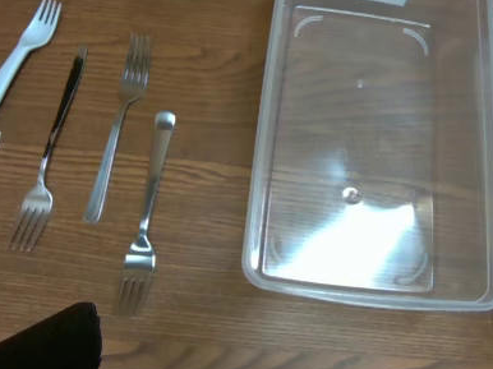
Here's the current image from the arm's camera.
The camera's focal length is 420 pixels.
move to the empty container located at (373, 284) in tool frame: 63 mm to the right, 178 mm down, 223 mm forward
